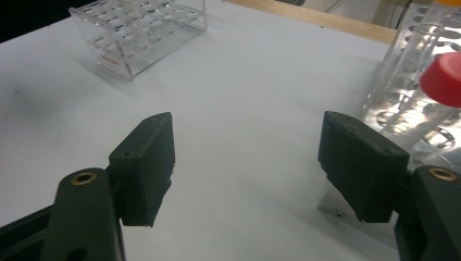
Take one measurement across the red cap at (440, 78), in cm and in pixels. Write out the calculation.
True span ≈ 1.7 cm
Edge pixels: (440, 57), (440, 102)
Apparent span = 102 - 57 = 45 px
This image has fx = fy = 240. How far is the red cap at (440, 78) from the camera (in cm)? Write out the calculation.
Distance from the camera = focal length * true span / apparent span = 240 * 1.7 / 45 = 9.1 cm
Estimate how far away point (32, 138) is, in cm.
24.5
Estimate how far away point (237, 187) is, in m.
0.203
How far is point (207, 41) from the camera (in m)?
0.361
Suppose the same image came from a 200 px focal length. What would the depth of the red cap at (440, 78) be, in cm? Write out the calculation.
Distance from the camera = focal length * true span / apparent span = 200 * 1.7 / 45 = 7.6 cm
